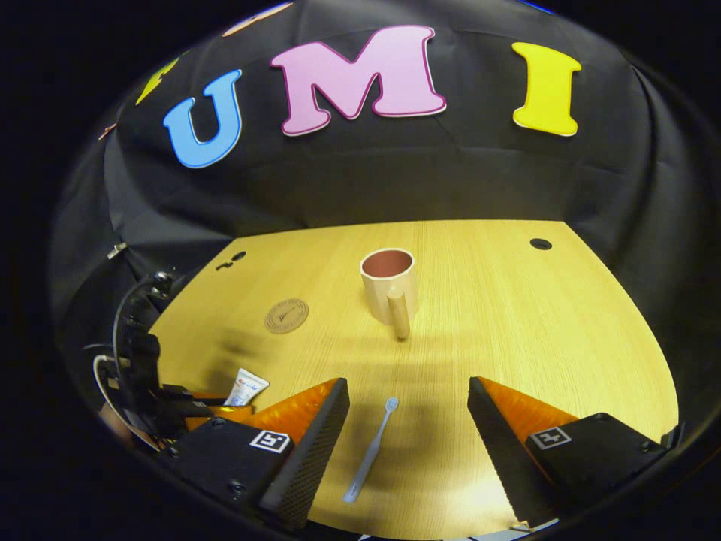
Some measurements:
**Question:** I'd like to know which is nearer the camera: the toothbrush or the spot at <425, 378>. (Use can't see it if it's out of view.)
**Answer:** The closer one is the toothbrush.

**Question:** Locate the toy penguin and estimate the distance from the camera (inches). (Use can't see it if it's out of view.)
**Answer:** can't see it

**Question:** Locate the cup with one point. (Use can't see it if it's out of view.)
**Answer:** <389, 285>

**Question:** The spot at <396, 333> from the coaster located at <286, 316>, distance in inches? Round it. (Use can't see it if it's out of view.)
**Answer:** Best guess: 8 inches.

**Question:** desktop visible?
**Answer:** Yes

